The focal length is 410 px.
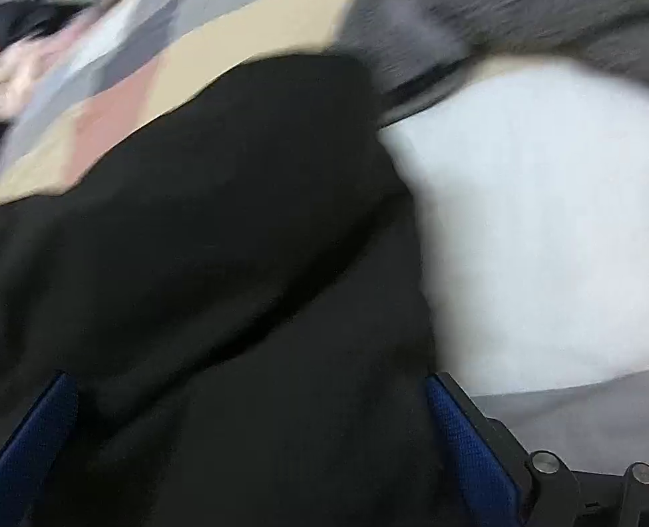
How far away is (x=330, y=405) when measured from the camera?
0.109 meters

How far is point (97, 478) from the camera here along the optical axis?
0.292 feet

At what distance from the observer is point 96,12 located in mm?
1333

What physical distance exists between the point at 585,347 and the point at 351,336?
10.1cm

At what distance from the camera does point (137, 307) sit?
0.353 feet

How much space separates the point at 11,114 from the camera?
53.08 inches

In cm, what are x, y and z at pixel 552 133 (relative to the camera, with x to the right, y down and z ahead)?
(11.7, -6.2, 17.5)

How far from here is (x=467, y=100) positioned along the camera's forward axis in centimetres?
20.4

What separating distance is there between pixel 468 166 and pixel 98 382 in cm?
18.6

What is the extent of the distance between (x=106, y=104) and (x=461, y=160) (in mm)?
498

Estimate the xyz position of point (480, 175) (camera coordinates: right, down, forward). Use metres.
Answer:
(0.079, -0.042, 0.189)

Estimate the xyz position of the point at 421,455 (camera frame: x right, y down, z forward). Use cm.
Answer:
(2.9, 5.2, 10.3)

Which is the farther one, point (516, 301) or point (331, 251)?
point (516, 301)

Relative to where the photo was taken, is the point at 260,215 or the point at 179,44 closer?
the point at 260,215

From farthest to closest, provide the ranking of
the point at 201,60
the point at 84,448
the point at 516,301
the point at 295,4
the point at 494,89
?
the point at 201,60, the point at 295,4, the point at 494,89, the point at 516,301, the point at 84,448

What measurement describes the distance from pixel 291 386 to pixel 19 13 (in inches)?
82.22

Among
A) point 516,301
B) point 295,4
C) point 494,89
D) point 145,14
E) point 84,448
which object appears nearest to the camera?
point 84,448

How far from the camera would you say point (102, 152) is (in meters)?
0.421

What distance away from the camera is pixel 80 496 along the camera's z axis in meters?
0.084

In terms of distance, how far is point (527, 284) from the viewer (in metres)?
0.162

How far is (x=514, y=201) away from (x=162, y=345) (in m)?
0.161

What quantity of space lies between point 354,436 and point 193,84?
38.0cm
